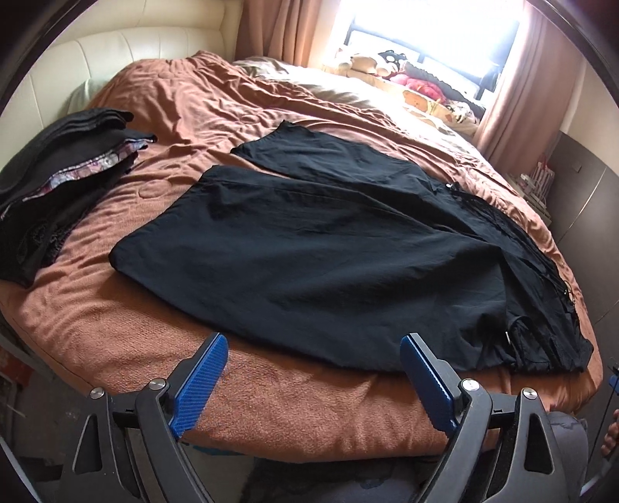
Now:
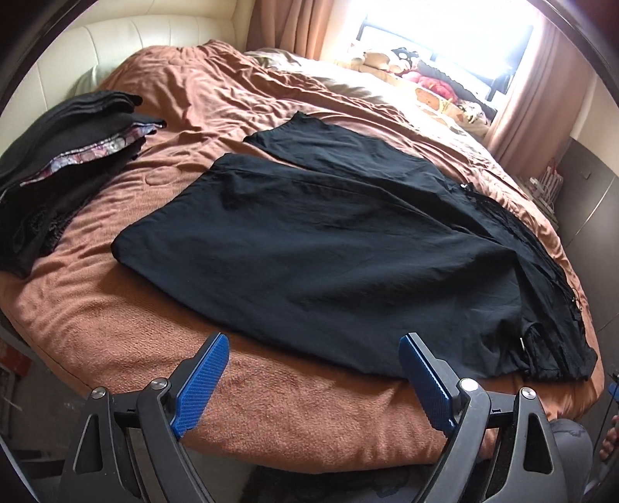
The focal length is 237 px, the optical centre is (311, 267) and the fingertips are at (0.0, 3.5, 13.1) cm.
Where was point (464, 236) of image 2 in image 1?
[446, 235]
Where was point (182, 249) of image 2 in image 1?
[173, 257]
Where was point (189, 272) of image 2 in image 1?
[180, 278]
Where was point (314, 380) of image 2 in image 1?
[293, 374]
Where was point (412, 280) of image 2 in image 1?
[390, 279]
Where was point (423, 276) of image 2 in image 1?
[401, 274]
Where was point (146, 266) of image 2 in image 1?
[141, 273]
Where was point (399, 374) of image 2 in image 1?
[374, 368]
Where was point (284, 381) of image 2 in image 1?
[265, 374]
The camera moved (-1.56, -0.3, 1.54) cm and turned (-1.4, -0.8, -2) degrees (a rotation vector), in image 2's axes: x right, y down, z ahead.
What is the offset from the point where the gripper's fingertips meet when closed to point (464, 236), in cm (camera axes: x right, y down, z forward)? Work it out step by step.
Same point in image 1: (446, 235)
Lens distortion: too large to triangulate
Depth ~ 27.7 cm
Right of the camera ~ 21.3 cm
Down from the camera ~ -4.3 cm
From the fingertips = (right, down, depth) - fingertips = (21.3, -4.3, 27.7) - (0.0, 3.5, 13.1) = (21.3, -7.8, 14.6) cm
Between the fingers? no
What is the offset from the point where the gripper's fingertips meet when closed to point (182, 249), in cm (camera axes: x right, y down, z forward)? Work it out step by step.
Same point in image 1: (173, 257)
Lens distortion: too large to triangulate
Depth ~ 18.3 cm
Right of the camera ~ -11.2 cm
Down from the camera ~ -1.6 cm
From the fingertips = (right, down, depth) - fingertips = (-11.2, -1.6, 18.3) - (0.0, 3.5, 13.1) = (-11.2, -5.1, 5.2) cm
Between the fingers? no
